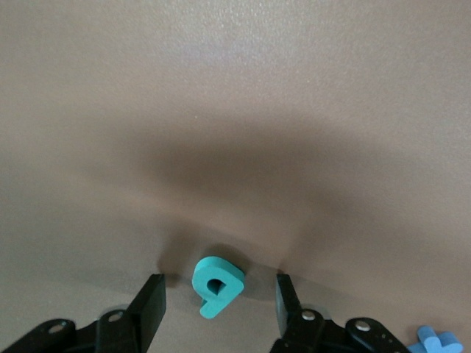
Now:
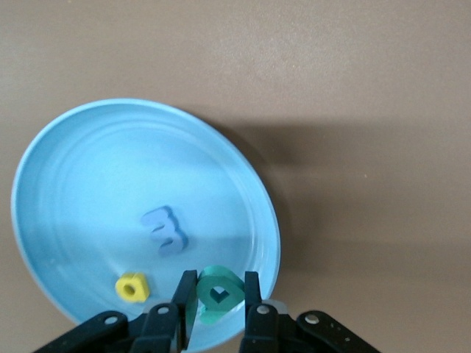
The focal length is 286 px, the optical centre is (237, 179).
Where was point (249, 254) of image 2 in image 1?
out of view
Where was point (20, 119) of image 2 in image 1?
out of view
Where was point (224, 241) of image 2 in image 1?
out of view
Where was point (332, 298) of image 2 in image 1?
out of view
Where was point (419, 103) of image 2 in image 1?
out of view
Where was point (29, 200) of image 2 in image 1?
out of view
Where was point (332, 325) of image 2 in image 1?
on the gripper
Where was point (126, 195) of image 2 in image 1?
out of view
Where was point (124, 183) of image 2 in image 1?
out of view
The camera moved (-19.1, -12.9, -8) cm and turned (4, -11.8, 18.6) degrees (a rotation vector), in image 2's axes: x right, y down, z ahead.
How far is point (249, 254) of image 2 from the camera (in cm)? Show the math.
Match in image 1: out of view, so can't triangulate
Depth ≈ 20.6 cm
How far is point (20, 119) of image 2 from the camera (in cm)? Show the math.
Match in image 1: out of view, so can't triangulate
Depth ≈ 21.3 cm
